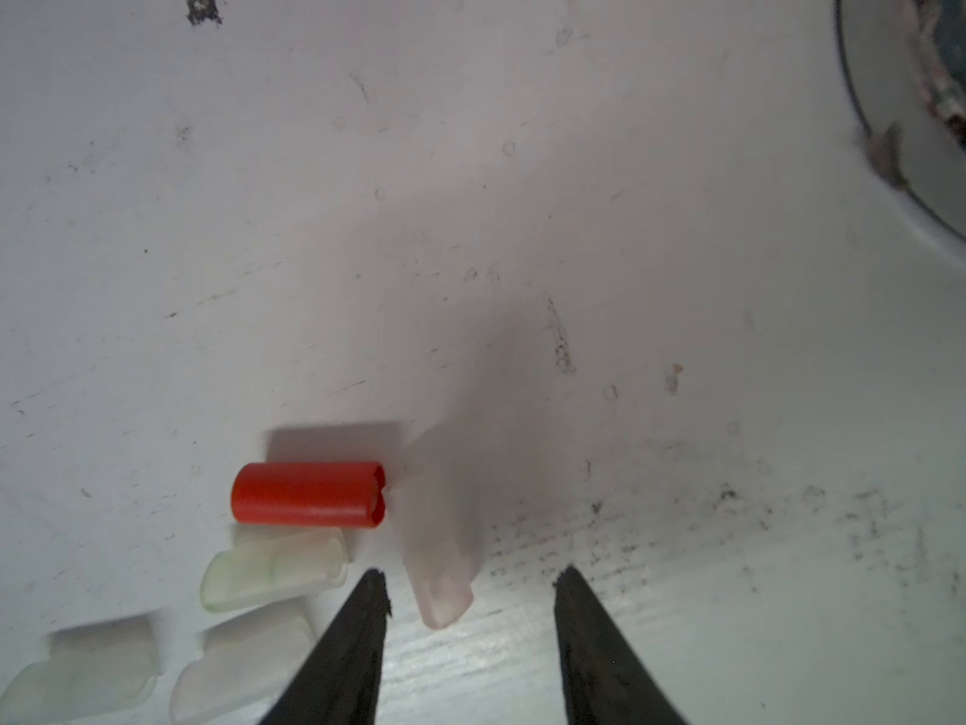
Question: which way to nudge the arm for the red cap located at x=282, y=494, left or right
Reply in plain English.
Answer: In the photo, the red cap located at x=282, y=494 is found to the left of the gripper.

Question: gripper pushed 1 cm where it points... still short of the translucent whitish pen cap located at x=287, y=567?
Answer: Yes.

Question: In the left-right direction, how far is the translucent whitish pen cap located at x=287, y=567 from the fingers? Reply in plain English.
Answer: The TCP must translate sideways to align with the translucent whitish pen cap located at x=287, y=567, by 5 cm left.

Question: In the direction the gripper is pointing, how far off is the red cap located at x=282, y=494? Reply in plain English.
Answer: Only counting the approach direction, the red cap located at x=282, y=494 is forward of the fingertip plane by 2 cm.

